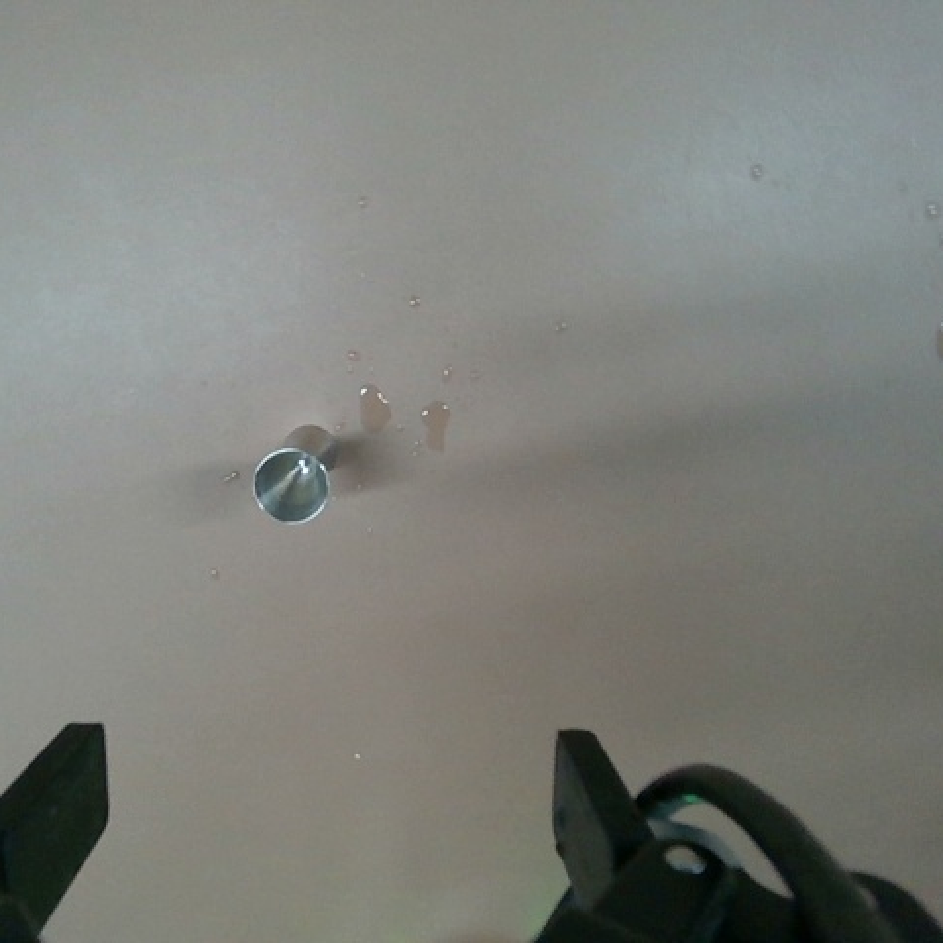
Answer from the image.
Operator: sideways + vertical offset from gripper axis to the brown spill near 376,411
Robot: Aligning the claw with the brown spill near 376,411 in the tool frame takes 7 millimetres right and 77 millimetres up.
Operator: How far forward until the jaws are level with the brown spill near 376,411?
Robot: 428 millimetres along the approach axis.
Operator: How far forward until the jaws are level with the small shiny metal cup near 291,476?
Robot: 334 millimetres along the approach axis.
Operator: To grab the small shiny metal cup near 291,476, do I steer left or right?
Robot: My answer: left.
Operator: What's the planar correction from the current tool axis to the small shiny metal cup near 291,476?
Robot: It's 47 millimetres left and 36 millimetres up in the gripper's frame.
